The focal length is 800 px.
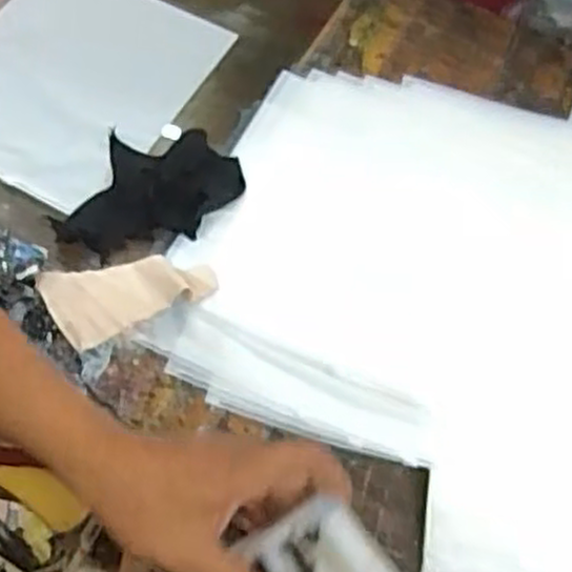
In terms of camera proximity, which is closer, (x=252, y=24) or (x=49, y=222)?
(x=49, y=222)

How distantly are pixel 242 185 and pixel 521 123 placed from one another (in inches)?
15.10

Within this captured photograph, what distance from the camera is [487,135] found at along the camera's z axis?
996 mm

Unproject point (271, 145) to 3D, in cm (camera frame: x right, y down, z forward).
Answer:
(-1.9, -16.2, 91.6)

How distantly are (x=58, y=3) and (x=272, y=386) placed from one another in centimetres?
57.8

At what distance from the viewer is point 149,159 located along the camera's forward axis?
0.83 metres

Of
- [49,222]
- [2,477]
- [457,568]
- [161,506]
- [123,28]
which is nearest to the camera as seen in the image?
[161,506]

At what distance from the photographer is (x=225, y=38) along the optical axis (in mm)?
997

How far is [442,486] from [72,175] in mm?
464

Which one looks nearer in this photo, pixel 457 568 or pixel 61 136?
pixel 457 568

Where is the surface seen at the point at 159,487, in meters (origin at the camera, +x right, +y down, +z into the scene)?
(-0.072, 0.109, 0.450)

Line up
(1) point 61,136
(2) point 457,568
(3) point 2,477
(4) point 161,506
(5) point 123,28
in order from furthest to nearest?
1. (3) point 2,477
2. (5) point 123,28
3. (1) point 61,136
4. (2) point 457,568
5. (4) point 161,506

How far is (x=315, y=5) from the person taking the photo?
1055 millimetres

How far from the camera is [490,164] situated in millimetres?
976

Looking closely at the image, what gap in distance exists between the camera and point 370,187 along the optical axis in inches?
37.41

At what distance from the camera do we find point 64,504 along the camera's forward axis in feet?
4.57

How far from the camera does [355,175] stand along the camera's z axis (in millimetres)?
949

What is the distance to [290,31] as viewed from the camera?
3.338 feet

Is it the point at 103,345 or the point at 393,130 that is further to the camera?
the point at 393,130

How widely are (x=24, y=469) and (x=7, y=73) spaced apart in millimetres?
770

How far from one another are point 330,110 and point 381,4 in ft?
0.70

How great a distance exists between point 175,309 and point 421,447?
0.24 metres

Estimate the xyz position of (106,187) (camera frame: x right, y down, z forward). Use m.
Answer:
(-0.191, -0.105, 0.825)
